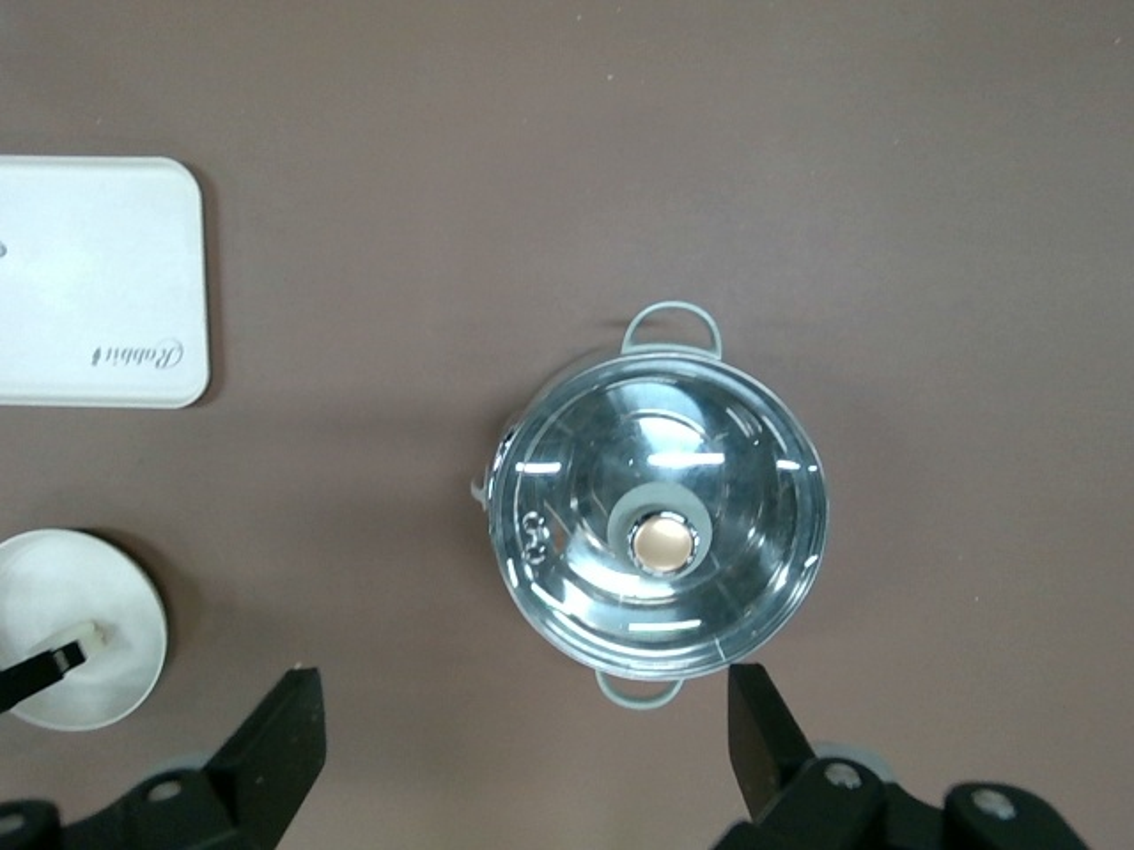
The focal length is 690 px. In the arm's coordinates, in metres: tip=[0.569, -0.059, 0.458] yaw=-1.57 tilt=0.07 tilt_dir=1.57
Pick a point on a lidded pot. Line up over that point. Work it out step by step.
Lidded pot: pixel (656, 532)
Where the gripper would land: (587, 440)
Error right in the picture ≈ 0.049 m
Error up in the picture ≈ -0.040 m
Picture right, in the arm's axes = (cos(yaw), sin(yaw)) = (cos(-1.57), sin(-1.57)) = (0.001, -1.000)
Picture up, in the arm's axes = (-sin(yaw), cos(yaw)) = (1.000, 0.001)
Move = error right · picture right + error up · picture up = 0.049 · (0.001, -1.000) + (-0.040) · (1.000, 0.001) = (-0.040, -0.049) m
New position = tip + move = (0.569, -0.059) + (-0.040, -0.049) = (0.529, -0.108) m
Distance to move = √((-0.040)² + (-0.049)²) = 0.063 m
Already lined up (within 0.02 m)? 0.063 ≥ 0.02, so no
